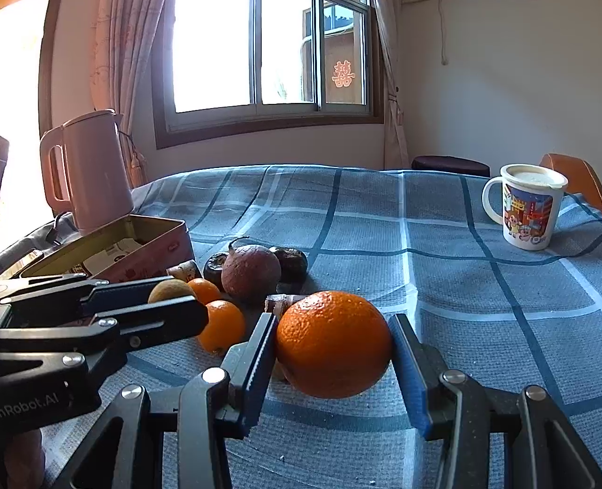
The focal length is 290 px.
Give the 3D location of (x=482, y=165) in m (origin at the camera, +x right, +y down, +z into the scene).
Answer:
(1.308, -0.587, 1.736)

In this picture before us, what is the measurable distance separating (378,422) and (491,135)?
244.6 cm

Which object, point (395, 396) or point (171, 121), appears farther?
point (171, 121)

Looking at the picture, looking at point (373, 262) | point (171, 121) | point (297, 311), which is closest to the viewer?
point (297, 311)

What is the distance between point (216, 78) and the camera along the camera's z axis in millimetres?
1299

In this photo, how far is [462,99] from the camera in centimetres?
188.4

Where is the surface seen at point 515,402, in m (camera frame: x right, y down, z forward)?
(0.060, 0.046, 0.056)

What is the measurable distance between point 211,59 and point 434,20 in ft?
6.358

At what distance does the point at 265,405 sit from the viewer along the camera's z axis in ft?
0.481

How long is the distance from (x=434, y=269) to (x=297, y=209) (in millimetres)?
227

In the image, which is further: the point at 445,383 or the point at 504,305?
the point at 504,305

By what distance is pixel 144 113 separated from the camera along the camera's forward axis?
1025mm

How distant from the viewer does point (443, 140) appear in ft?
7.072

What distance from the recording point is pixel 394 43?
183.5 cm

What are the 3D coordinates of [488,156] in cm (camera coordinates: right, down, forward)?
(151.1, -73.3, 190.9)

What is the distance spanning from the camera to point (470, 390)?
0.062m

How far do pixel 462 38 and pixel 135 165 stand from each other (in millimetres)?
2493

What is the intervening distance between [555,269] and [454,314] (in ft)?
0.554

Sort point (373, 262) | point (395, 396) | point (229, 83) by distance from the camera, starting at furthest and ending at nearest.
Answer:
point (229, 83) → point (373, 262) → point (395, 396)

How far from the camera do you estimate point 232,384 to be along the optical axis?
0.075m

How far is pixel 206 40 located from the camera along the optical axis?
1.163 meters

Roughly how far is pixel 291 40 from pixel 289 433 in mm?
1988
